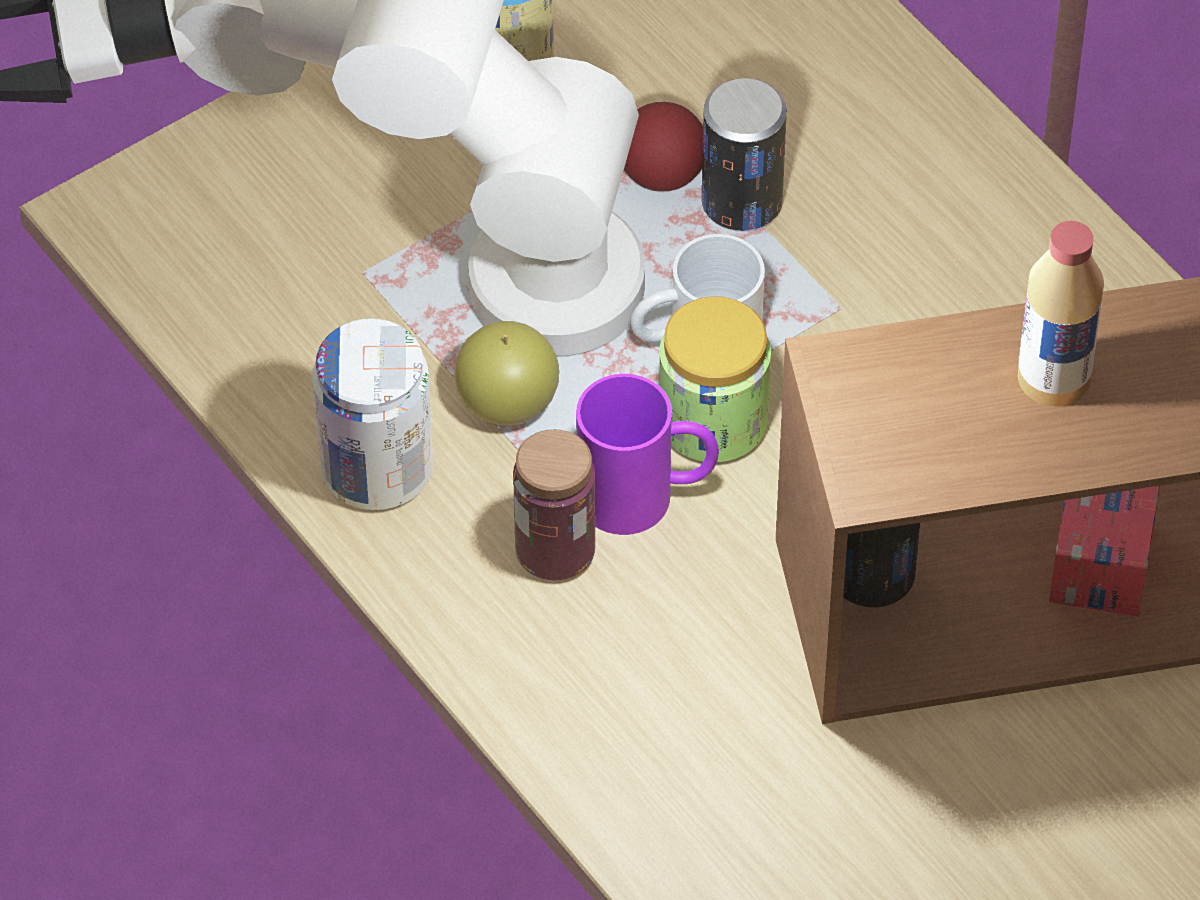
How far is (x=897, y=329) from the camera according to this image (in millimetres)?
3406

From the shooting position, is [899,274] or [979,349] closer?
[979,349]

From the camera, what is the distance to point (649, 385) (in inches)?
140.22

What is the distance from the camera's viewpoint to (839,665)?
353.1cm

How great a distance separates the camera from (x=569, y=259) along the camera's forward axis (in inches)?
142.61

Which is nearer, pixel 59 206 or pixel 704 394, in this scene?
pixel 704 394

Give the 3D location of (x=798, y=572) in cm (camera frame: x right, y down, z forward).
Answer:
(14.9, 9.2, 351.3)

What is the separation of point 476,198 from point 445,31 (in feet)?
0.532

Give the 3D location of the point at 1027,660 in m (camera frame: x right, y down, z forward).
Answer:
(0.324, 0.159, 3.533)

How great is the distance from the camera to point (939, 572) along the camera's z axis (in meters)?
3.580

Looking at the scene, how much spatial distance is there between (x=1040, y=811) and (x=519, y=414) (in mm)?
517

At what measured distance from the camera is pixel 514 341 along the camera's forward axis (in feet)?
11.900

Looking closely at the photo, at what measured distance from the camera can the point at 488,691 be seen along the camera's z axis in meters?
3.529

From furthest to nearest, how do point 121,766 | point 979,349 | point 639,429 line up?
point 121,766 > point 639,429 > point 979,349

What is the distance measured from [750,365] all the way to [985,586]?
0.247 m

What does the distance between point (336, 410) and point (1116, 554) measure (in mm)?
598

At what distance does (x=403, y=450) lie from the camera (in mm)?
3569

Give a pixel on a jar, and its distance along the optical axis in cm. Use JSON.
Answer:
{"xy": [717, 375], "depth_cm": 356.1}
